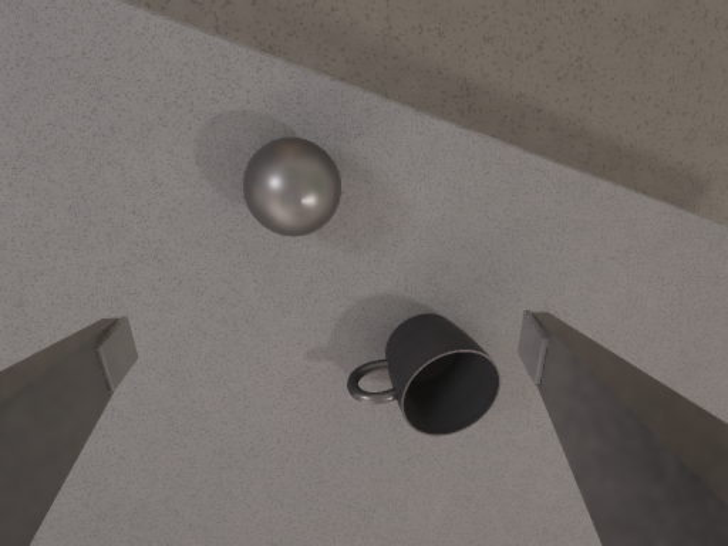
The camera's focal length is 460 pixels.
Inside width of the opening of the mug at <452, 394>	85 millimetres
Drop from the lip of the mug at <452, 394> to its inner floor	66 millimetres
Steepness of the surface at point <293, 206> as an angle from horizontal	9°
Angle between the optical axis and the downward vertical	29°
